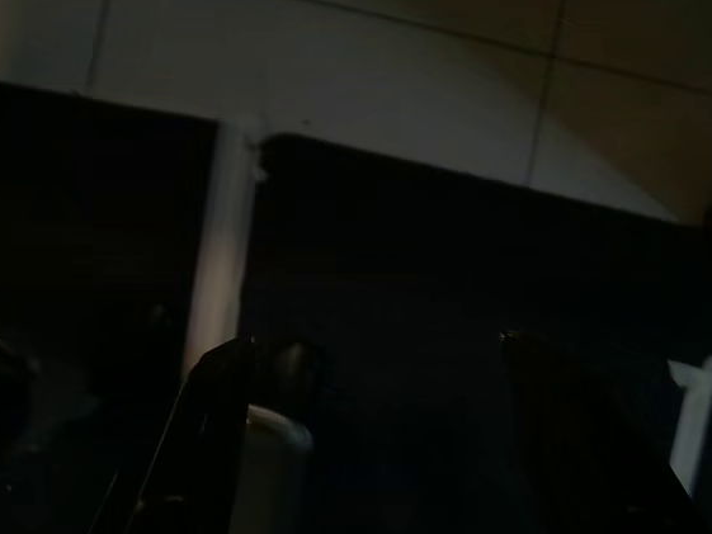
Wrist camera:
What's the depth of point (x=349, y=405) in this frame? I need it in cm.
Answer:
63.2 centimeters
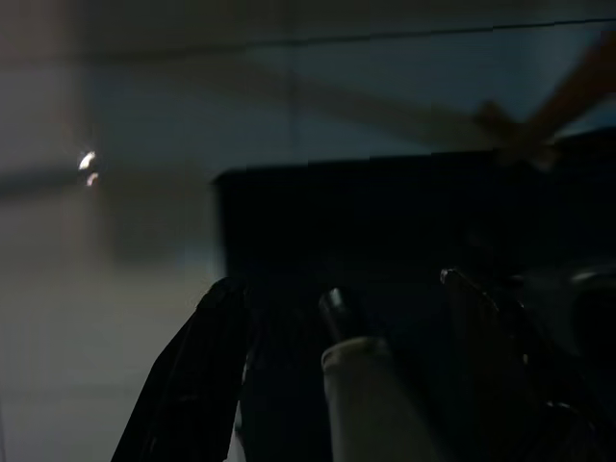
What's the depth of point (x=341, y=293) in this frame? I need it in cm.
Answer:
61.8 centimeters
